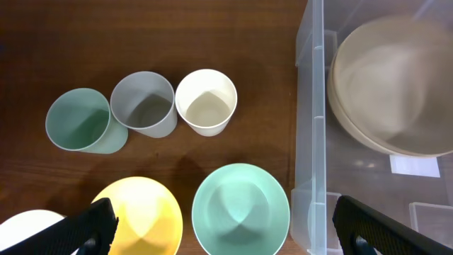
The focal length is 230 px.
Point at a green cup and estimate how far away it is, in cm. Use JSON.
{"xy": [241, 205], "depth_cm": 32.6}
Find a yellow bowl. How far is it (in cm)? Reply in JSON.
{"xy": [148, 234], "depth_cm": 31.1}
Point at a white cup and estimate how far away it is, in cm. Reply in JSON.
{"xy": [207, 94], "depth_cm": 34.7}
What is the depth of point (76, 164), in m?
0.338
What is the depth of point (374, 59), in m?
0.361
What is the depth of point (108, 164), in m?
0.339
